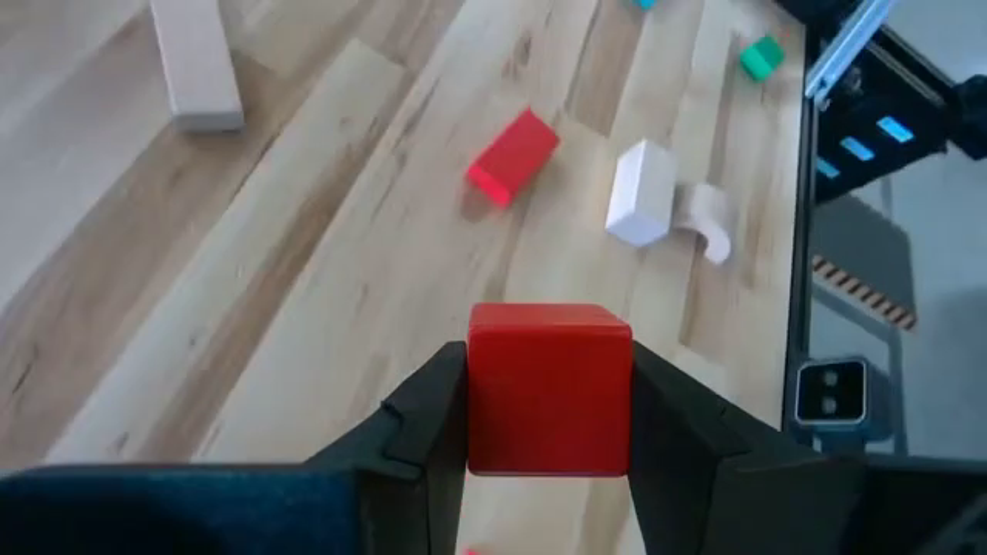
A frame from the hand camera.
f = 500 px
Q1. To set a sponge in the same half of the image as the cube at (642, 195), should the robot put it in the left or right half?
A1. right

Q2. With x growing to the right, is centre_x minus the cube at (642, 195)'s x greater than zero?
A2. no

